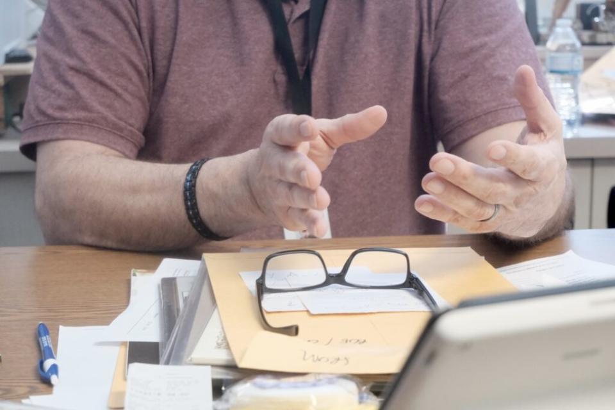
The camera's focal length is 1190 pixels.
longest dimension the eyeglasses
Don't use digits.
One hundred forty-three millimetres.
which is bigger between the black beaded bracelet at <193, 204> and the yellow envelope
The yellow envelope.
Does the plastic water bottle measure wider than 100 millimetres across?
No.
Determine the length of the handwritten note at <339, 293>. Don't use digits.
One hundred seventy millimetres.
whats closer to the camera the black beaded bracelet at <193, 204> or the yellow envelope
The yellow envelope.
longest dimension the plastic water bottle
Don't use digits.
Two hundred four millimetres.
